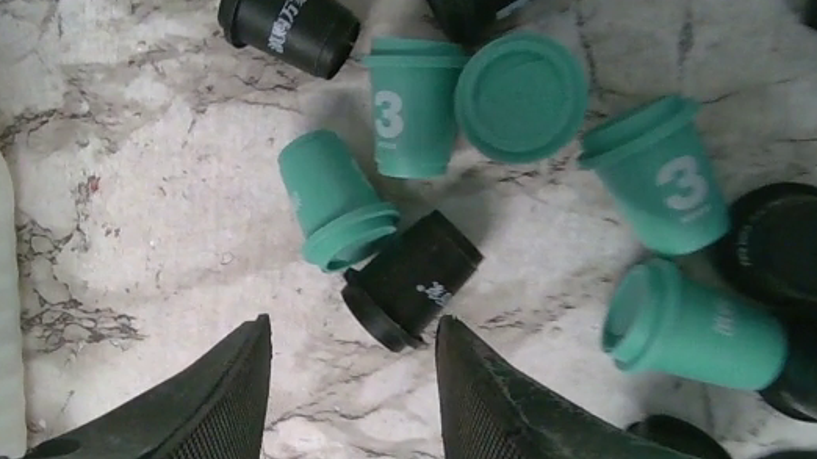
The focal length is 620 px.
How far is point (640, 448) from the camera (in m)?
0.075
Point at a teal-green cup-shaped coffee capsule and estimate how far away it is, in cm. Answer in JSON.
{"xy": [673, 325], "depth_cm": 17.2}
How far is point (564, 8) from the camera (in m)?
0.203
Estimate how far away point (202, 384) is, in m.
0.099
